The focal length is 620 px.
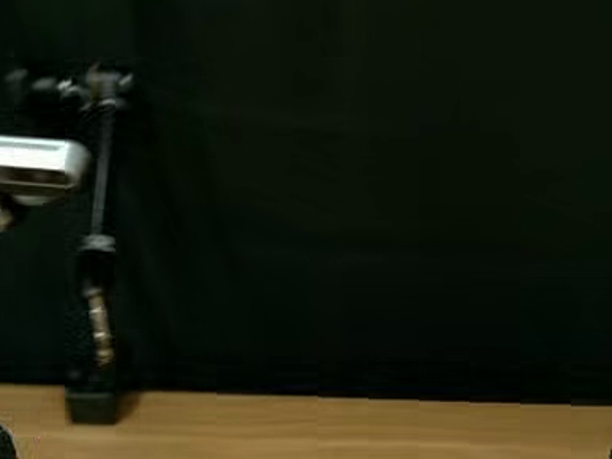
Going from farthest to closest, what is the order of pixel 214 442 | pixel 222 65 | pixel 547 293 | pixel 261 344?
pixel 261 344, pixel 547 293, pixel 222 65, pixel 214 442

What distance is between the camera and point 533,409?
58.0cm

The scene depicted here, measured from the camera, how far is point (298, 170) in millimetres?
613

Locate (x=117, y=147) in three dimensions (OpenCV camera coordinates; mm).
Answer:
(-181, -79, 594)

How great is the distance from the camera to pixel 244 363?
71.2cm

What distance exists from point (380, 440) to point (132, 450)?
215mm

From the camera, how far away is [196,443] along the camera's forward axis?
531 mm

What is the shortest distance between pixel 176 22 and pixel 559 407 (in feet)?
1.672

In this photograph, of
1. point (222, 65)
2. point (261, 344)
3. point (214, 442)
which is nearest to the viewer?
point (214, 442)

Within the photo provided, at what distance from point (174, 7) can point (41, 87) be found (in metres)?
0.153

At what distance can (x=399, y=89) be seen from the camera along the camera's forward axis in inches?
22.58

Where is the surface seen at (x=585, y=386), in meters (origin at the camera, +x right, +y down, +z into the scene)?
(0.321, 0.181, 0.698)

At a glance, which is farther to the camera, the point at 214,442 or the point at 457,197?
the point at 457,197

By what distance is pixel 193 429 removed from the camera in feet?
1.795

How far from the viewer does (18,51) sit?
581mm

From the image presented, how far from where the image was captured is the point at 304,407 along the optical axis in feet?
1.886

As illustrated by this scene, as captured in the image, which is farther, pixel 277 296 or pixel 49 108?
pixel 277 296

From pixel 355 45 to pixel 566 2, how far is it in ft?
0.618

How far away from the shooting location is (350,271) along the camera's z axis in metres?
0.655

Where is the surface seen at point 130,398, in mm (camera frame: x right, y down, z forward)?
(-167, 161, 583)

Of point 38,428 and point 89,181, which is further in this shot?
point 89,181

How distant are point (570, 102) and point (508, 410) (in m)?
0.295

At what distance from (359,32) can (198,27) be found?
148 mm
